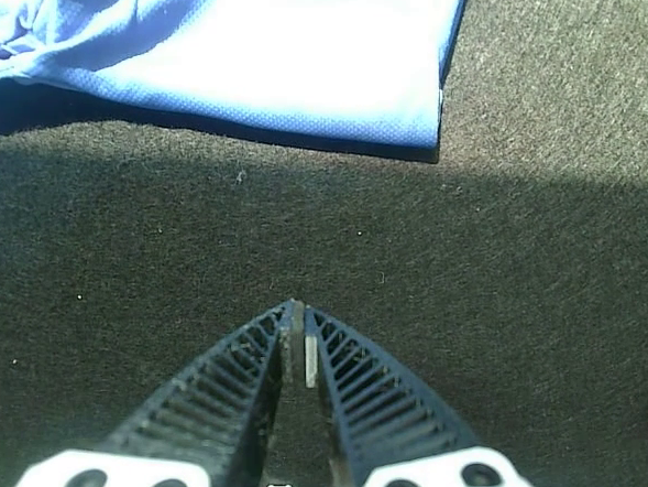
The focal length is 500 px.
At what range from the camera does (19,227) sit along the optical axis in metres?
0.191

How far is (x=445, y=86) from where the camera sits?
7.11 inches

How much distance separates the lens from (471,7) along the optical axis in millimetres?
174

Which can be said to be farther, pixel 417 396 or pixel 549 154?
pixel 549 154

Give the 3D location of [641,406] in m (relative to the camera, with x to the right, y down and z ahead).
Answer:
(0.134, 0.069, 0.214)

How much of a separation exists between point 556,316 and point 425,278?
56 millimetres

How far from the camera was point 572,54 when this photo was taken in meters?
0.178

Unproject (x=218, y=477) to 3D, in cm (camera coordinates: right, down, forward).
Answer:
(-1.6, 3.6, 7.7)

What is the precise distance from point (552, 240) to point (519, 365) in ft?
0.175

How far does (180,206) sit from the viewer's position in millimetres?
190

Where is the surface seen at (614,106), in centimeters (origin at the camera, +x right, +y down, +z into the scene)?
(10.5, -5.0, 18.3)

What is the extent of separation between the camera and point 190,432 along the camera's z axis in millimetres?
86

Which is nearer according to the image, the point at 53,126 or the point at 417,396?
the point at 417,396

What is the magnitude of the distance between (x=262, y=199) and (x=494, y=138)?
0.089 m

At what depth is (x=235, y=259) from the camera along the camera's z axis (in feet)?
0.641

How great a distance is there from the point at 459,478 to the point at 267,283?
131mm

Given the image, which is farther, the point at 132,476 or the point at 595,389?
the point at 595,389

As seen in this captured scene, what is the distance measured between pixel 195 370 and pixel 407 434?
0.044m

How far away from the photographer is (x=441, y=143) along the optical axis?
18.6 cm

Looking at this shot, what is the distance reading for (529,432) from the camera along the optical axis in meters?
0.215

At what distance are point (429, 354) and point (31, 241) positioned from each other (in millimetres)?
163
